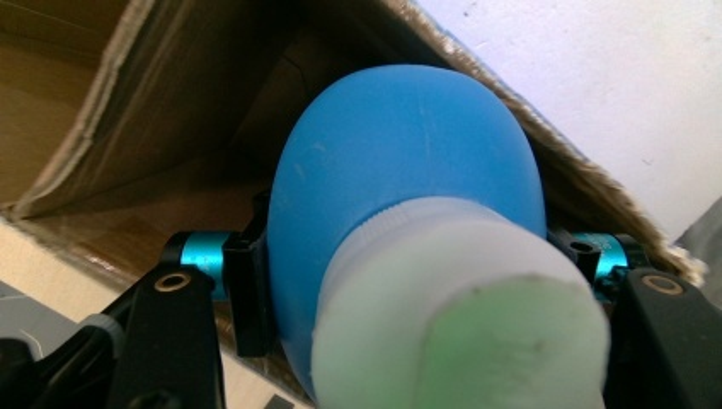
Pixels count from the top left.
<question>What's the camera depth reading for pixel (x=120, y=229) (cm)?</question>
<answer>10.8 centimeters.</answer>
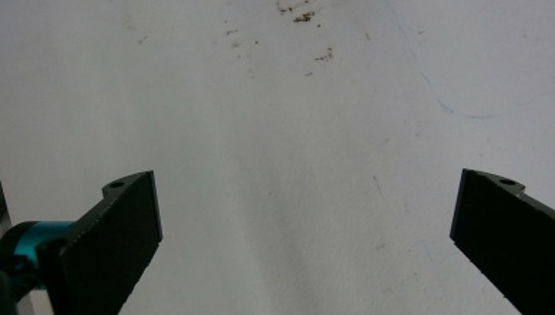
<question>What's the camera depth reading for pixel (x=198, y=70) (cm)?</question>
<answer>22.1 centimeters.</answer>
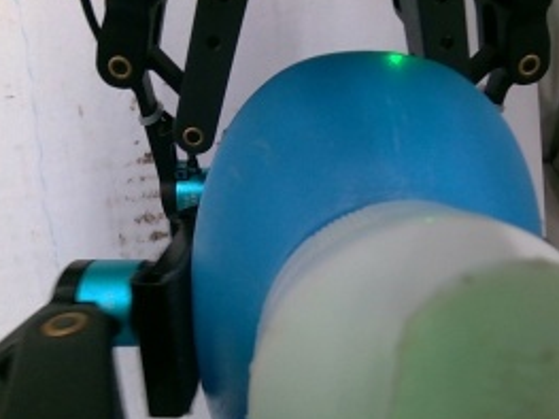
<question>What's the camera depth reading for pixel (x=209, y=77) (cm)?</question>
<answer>13.0 centimeters.</answer>
